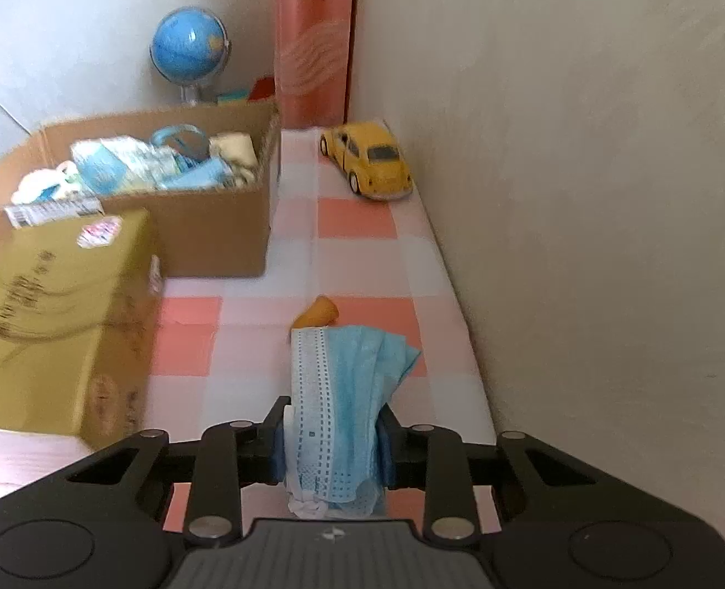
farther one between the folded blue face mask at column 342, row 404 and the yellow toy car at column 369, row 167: The yellow toy car.
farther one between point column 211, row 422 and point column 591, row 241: Point column 211, row 422.
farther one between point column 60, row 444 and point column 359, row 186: Point column 359, row 186.
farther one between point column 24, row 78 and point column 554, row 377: Point column 24, row 78.
